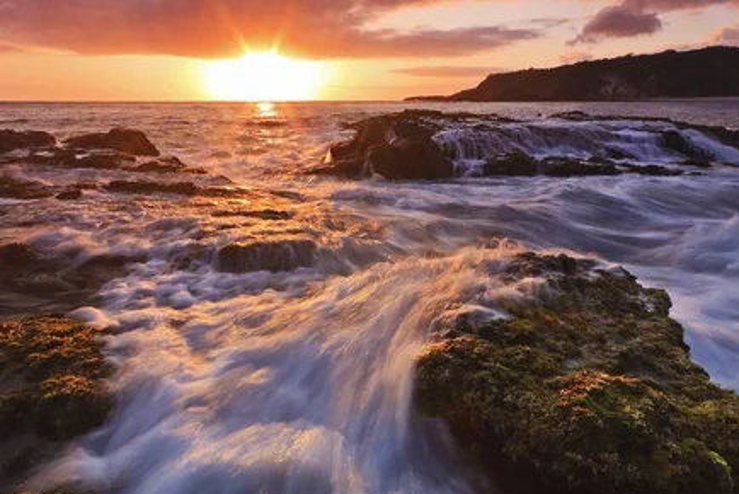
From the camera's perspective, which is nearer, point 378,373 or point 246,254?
point 378,373

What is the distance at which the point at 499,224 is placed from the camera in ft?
37.4

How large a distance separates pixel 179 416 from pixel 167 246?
189 inches

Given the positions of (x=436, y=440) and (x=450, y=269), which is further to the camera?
(x=450, y=269)

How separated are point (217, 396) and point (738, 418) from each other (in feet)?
11.1

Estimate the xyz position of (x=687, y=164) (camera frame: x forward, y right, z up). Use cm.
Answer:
(1970, 1075, 282)

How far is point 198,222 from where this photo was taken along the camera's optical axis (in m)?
9.69

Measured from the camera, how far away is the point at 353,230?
9617mm

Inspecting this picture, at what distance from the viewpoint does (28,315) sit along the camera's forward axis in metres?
5.76

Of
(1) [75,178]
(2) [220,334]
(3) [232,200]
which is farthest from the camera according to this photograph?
(1) [75,178]

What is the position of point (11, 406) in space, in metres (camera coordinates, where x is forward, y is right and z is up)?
(3.89, -2.49, -1.11)

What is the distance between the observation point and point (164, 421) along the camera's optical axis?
12.9ft

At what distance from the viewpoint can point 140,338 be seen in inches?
203

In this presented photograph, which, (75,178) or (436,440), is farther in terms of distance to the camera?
(75,178)

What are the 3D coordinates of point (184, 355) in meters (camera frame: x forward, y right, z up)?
(4.89, -1.60, -0.93)

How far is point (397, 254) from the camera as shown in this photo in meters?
8.61

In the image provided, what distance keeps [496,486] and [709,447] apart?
3.81ft

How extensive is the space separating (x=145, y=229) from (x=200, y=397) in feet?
19.5

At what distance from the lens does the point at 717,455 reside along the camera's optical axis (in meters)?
3.12

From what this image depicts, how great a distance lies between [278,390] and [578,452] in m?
2.14

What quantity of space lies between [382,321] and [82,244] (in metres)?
5.72

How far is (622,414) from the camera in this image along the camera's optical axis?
10.5 feet

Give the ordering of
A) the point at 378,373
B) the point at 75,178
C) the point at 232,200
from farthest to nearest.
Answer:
1. the point at 75,178
2. the point at 232,200
3. the point at 378,373
